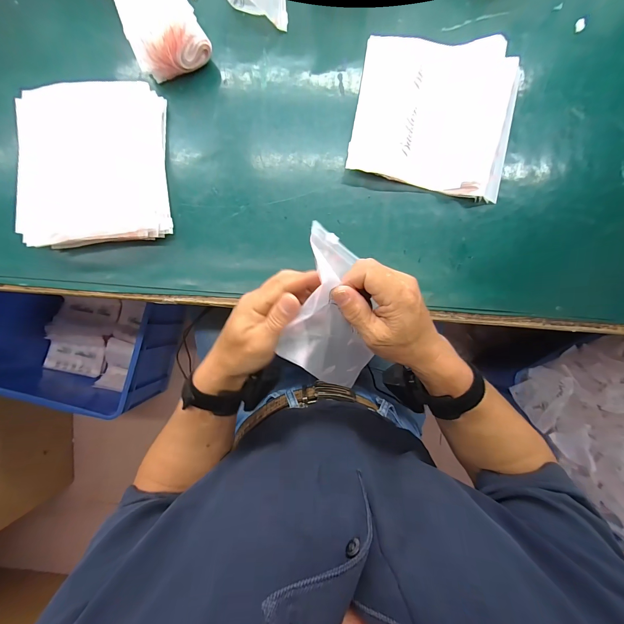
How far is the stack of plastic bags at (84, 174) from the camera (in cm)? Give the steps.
Edge pixels: (93, 81), (93, 244)
Actual size ≈ 20.5 cm
Size in pixels = 244 - 81 = 163 px
Focal length ≈ 290 px
Depth = focal length · actual size / size in pixels = 290 · 20.5 / 163 = 36.5 cm
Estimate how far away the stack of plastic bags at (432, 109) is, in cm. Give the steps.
Edge pixels: (496, 34), (466, 198)
Actual size ≈ 22.0 cm
Size in pixels = √((496 - 466)² + (198 - 34)²) = 167 px
Depth = focal length · actual size / size in pixels = 290 · 22.0 / 167 = 38.2 cm
